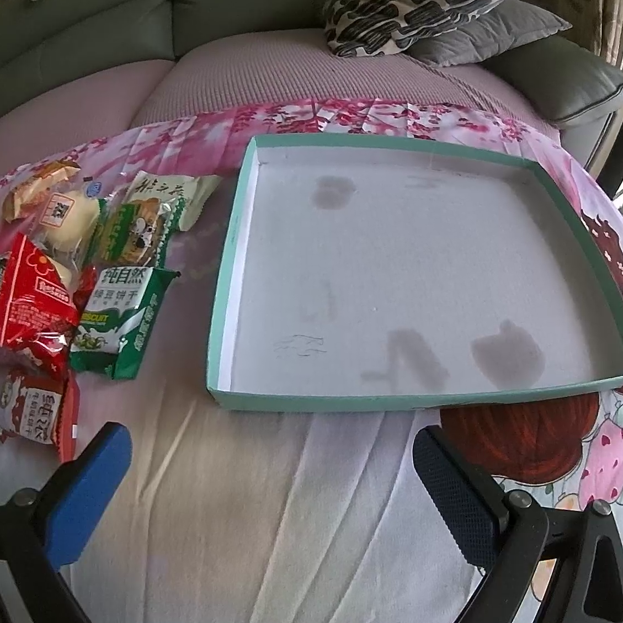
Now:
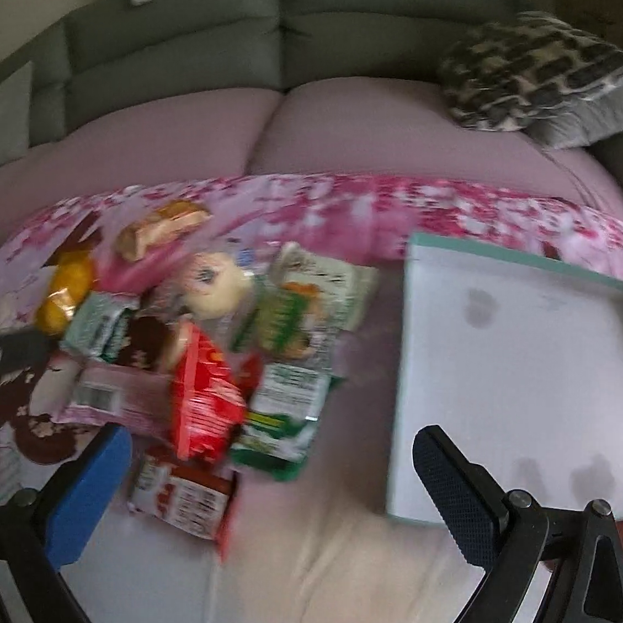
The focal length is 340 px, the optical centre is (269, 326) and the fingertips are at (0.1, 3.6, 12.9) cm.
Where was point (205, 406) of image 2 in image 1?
[26, 302]
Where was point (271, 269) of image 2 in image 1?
[121, 195]
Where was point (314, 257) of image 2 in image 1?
[160, 177]
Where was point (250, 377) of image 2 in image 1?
[86, 283]
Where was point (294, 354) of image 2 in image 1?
[129, 258]
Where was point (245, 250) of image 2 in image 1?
[95, 183]
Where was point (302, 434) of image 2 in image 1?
[126, 323]
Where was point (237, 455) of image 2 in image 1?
[75, 358]
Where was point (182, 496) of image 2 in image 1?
[29, 405]
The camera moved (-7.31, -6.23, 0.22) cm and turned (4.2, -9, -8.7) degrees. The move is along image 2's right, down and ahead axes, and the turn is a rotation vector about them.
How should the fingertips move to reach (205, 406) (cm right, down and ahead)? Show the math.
Match in image 1: (26, 302)
Lens distortion: too large to triangulate
Depth ≈ 17.1 cm
Right of the camera ≈ -3.4 cm
Down from the camera ≈ 4.1 cm
Offset = (right, down, depth) - fingertips = (-3.4, 4.1, 17.1) - (0.1, 3.6, 12.9) = (-3.5, 0.5, 4.2) cm
Between the fingers? no
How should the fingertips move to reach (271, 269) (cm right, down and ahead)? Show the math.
Match in image 1: (121, 195)
Lens distortion: too large to triangulate
Depth ≈ 29.7 cm
Right of the camera = (x - centre x) × depth / focal length = (271 - 269) × 29.7 / 340 = 0.2 cm
Down from the camera = (y - centre y) × depth / focal length = (269 - 326) × 29.7 / 340 = -5.0 cm
Offset = (right, down, depth) - fingertips = (0.2, -5.0, 29.7) - (0.1, 3.6, 12.9) = (0.1, -8.6, 16.8) cm
Between the fingers? no
